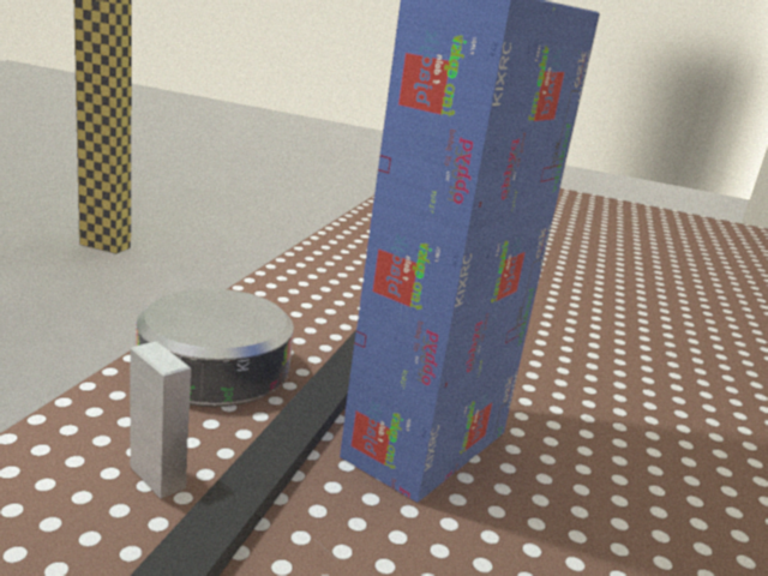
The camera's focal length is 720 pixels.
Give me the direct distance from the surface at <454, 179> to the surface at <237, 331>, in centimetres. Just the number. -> 16.4
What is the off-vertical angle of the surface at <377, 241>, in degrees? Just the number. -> 0
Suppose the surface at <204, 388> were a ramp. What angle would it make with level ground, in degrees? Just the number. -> 90
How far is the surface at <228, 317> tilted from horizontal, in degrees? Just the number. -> 0
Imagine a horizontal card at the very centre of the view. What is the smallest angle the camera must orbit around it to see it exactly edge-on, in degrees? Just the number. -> 21
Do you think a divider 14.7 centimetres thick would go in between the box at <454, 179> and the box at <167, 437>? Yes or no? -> No.
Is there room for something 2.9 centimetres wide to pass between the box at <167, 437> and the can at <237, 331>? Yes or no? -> Yes.
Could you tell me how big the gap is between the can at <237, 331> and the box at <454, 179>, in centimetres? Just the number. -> 6.1
